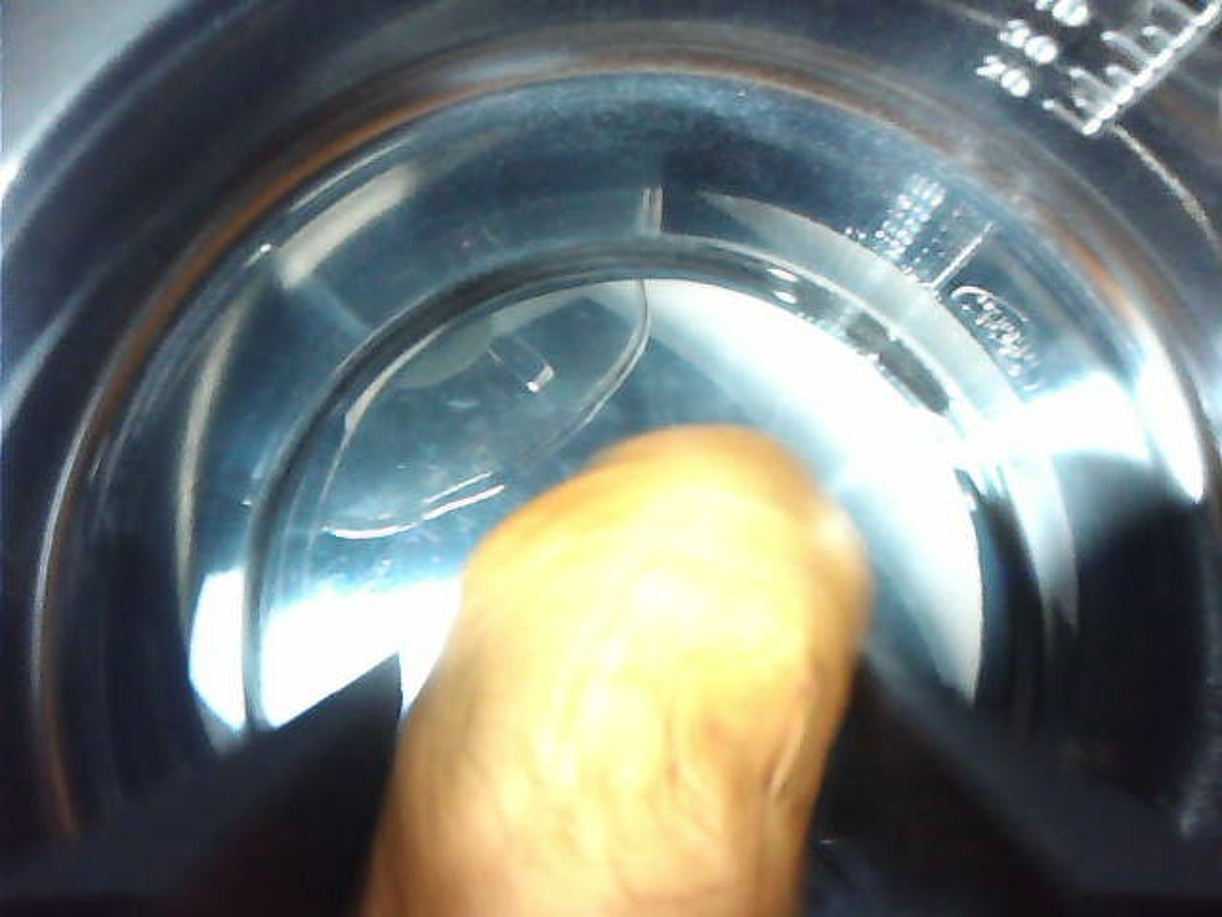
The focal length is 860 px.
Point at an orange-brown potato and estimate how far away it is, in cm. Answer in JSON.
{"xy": [625, 717], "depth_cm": 8.2}
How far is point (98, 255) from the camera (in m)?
0.12
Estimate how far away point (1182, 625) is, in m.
0.13
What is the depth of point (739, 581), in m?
0.09
